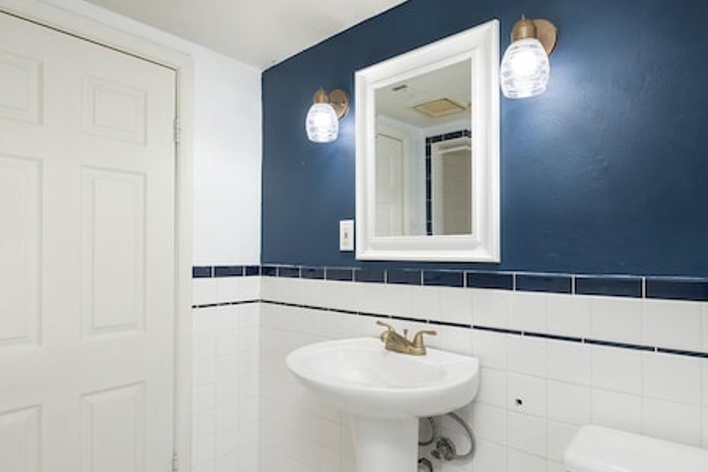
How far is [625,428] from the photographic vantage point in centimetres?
103

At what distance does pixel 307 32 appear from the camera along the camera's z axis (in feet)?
5.76

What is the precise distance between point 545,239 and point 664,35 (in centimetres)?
58

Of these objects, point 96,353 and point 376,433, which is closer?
point 376,433

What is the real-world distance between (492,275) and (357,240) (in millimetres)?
553

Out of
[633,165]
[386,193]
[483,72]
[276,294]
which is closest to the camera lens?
[633,165]

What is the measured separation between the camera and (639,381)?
1.01m

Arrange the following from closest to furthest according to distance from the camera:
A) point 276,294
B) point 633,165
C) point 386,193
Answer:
point 633,165
point 386,193
point 276,294

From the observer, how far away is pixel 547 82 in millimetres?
1172

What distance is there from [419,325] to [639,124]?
0.89 metres

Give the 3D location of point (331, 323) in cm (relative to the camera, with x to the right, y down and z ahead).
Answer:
(-9, 37, 170)

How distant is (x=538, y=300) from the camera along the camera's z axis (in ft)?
3.87

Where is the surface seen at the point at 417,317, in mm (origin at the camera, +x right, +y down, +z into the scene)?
(230, 296, 1454)

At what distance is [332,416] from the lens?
1.68 m

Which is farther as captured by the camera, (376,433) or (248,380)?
(248,380)

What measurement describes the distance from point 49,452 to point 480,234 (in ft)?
5.37

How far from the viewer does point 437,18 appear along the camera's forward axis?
4.73 ft

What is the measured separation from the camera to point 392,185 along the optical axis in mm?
1555

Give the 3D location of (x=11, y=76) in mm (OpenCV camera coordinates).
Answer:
(-1114, -518, 1380)

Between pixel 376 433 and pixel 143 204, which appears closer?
pixel 376 433

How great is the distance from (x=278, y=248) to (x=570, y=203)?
1293mm

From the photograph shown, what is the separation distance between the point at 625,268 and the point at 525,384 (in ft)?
1.43

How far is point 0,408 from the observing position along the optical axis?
4.37ft
